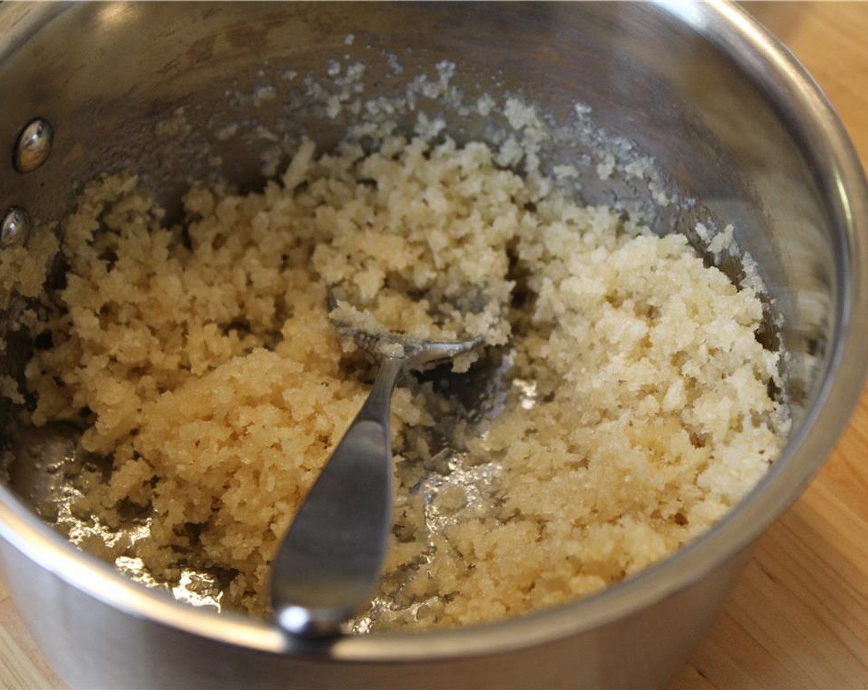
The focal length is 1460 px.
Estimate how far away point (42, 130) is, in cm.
33.4
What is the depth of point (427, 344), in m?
0.36
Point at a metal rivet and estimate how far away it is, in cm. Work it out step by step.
Position in the image: (33, 145)
Endpoints: (21, 172), (44, 120)
Apparent size = √((44 - 21)² + (172 - 120)²) = 57 px
Actual size ≈ 1.3 cm
Depth = focal length · actual size / apparent size = 1460 · 1.3 / 57 = 33.3 cm
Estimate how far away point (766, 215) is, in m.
0.33
